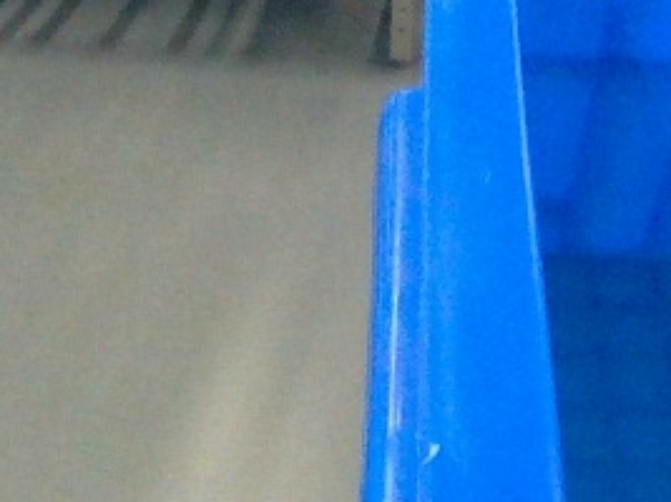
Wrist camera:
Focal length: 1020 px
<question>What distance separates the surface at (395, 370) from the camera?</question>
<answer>Approx. 13.2 cm</answer>
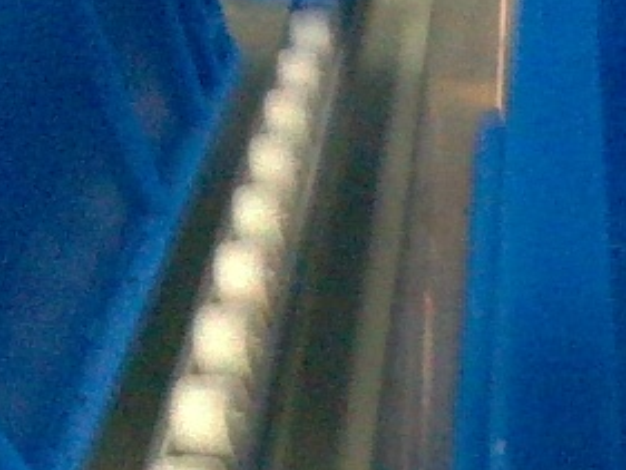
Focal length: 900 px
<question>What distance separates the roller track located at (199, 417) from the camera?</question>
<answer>Approx. 34.0 cm</answer>
